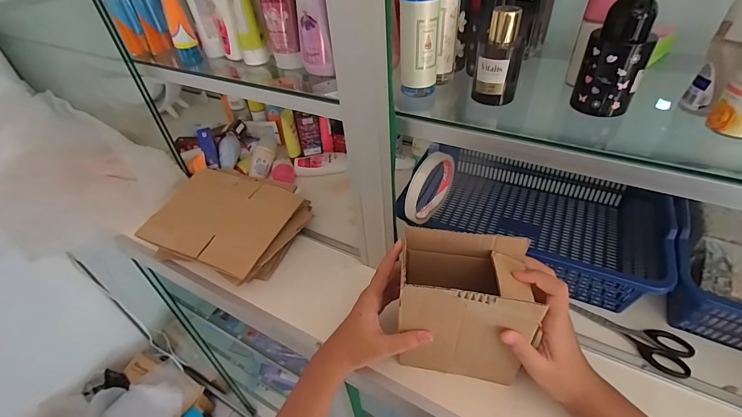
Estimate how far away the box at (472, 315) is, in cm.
39.3
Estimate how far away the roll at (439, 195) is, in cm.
42.7
